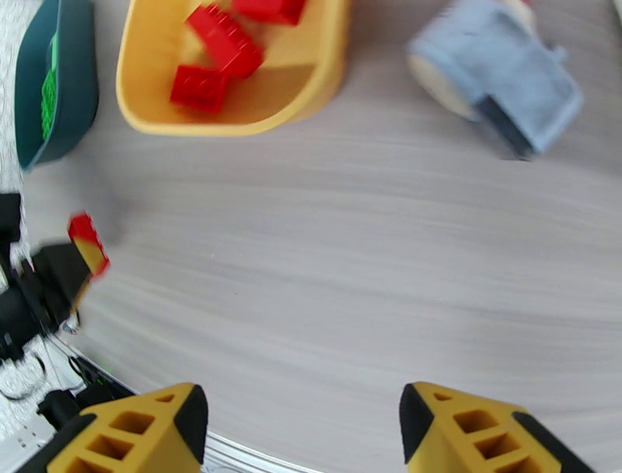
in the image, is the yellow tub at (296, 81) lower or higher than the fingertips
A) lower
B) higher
B

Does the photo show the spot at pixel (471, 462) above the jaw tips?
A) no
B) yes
A

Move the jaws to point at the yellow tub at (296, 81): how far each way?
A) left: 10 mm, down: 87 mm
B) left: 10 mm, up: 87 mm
B

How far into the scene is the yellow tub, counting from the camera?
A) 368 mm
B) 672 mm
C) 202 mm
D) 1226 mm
C

